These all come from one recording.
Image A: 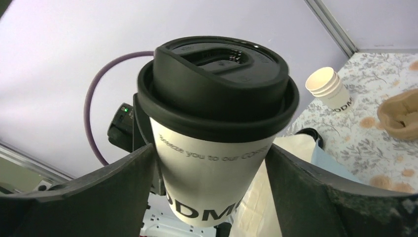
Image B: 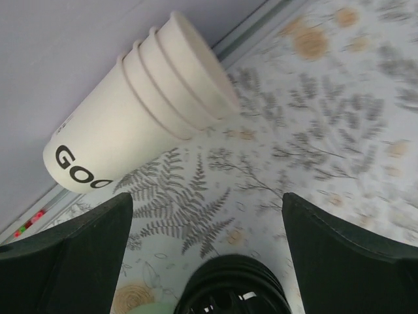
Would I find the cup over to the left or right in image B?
Left
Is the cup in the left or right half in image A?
Right
